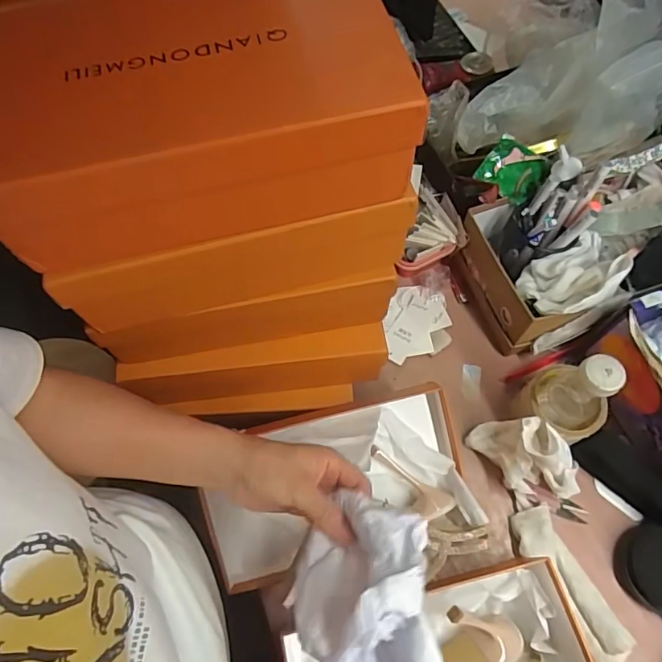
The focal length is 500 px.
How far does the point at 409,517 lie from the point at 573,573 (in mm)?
341

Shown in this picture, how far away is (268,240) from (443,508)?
1.238 feet

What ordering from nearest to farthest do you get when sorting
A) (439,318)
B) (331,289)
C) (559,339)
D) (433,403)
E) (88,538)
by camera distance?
(88,538) → (331,289) → (433,403) → (559,339) → (439,318)

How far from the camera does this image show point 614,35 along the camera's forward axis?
0.579 meters

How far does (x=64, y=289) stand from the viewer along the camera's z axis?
14.26 inches

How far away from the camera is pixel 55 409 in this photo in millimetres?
381

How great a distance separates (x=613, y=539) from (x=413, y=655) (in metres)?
0.408

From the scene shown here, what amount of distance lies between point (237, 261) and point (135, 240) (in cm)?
8.2

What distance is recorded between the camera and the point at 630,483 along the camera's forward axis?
2.039 feet

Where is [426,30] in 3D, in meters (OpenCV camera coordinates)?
(0.184, -0.581, 0.941)

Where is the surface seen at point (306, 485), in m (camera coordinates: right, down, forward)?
(-0.021, 0.124, 0.405)

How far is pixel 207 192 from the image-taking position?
317 millimetres

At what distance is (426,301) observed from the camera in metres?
0.740

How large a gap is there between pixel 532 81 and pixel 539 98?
0.117 ft

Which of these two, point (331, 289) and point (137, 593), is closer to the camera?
point (137, 593)

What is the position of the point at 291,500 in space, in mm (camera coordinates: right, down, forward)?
(-32, 136, 404)

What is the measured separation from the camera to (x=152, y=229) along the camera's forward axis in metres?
0.333

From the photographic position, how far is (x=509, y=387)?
2.259 ft

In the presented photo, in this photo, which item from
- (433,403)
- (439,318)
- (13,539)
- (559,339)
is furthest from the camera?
(439,318)

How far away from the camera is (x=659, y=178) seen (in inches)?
28.52

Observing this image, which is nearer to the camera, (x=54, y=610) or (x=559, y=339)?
(x=54, y=610)

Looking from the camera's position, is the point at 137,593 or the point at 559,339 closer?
the point at 137,593

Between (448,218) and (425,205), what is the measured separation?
0.039 meters
